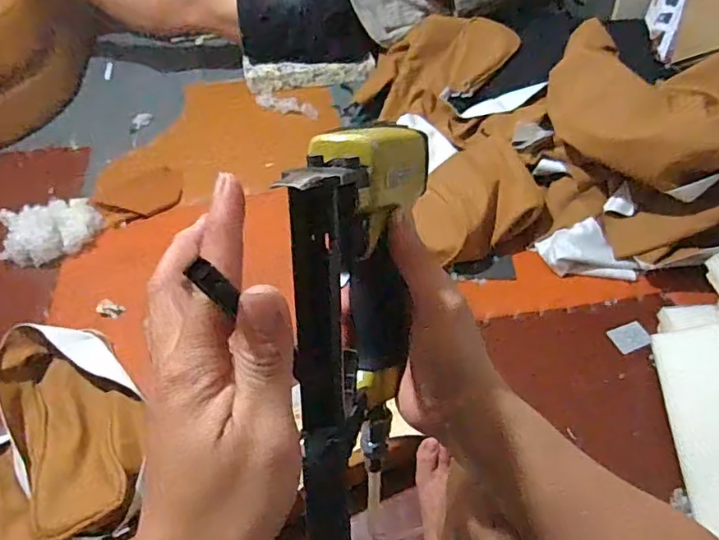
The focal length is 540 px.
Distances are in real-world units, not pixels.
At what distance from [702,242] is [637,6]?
0.67 meters

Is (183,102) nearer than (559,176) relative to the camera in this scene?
No

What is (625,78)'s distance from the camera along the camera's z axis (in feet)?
3.41

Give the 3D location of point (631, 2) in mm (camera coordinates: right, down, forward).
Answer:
(690, -665, 1392)

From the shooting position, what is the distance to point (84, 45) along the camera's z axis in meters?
1.69

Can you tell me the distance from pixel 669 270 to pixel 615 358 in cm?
22.3

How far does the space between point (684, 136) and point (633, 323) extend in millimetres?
357

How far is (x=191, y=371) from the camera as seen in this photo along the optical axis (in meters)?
0.23

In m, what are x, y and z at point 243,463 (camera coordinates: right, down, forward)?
(-0.045, 0.077, 0.208)

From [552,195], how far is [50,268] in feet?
3.52

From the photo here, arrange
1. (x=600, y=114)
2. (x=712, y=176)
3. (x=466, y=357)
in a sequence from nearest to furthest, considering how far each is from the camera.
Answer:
(x=466, y=357), (x=712, y=176), (x=600, y=114)

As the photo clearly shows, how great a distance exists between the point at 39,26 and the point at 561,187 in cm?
144.5

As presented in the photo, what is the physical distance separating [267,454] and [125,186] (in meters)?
1.32

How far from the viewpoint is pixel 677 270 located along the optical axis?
1.03 meters

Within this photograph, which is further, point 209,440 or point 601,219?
point 601,219

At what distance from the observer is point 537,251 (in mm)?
1130

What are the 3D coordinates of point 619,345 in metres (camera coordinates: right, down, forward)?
(0.500, 0.147, 0.985)

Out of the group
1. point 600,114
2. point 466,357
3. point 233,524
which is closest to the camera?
point 233,524

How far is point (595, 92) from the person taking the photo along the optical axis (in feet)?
3.54

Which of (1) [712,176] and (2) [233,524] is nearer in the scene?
(2) [233,524]

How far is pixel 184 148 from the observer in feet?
4.87

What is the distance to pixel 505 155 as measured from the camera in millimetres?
1160

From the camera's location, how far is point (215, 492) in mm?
206
